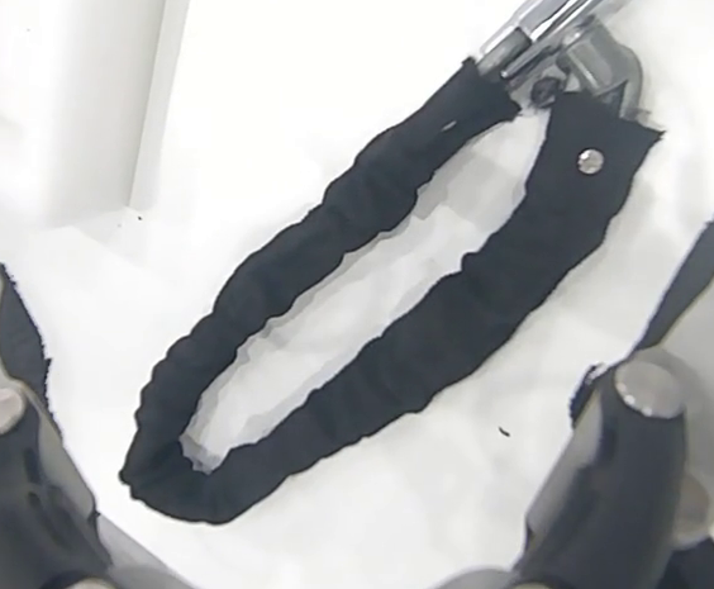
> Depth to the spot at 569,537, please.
2.7 inches
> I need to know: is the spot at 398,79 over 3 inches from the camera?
Yes
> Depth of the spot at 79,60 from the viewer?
8.5 inches
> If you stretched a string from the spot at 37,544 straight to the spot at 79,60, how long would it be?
7.9 inches
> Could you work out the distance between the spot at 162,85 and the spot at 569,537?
9.6 inches
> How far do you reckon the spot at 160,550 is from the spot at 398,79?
11.6 inches
